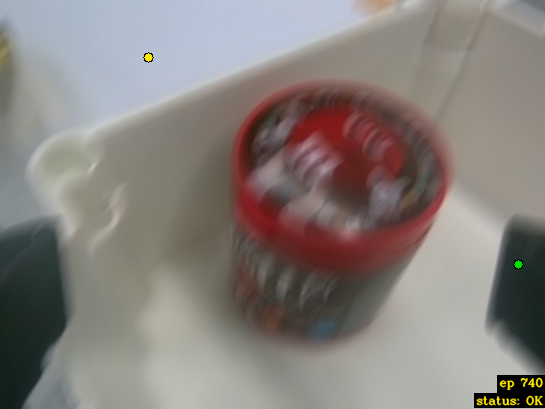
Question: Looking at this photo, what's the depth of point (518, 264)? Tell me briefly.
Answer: Point (518, 264) sits about 0.084 meters away.

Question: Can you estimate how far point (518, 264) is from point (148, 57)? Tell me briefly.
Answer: It's about 0.261 meters.

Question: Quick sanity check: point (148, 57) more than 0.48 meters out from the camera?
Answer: No.

